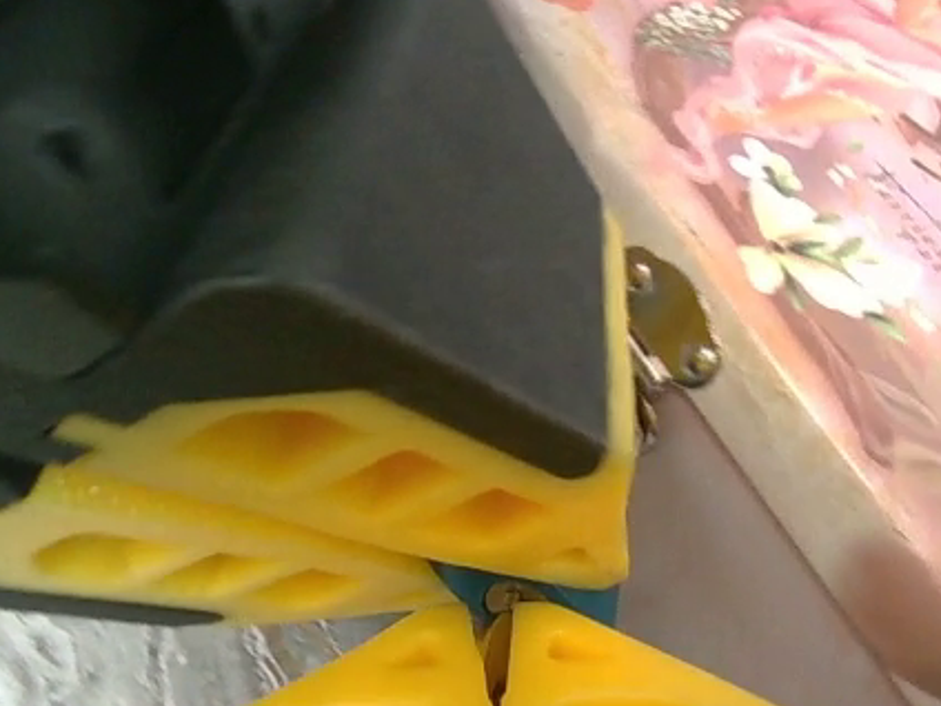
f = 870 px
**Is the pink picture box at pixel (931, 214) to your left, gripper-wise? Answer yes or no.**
No.

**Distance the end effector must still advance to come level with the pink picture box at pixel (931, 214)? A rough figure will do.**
8 cm more.

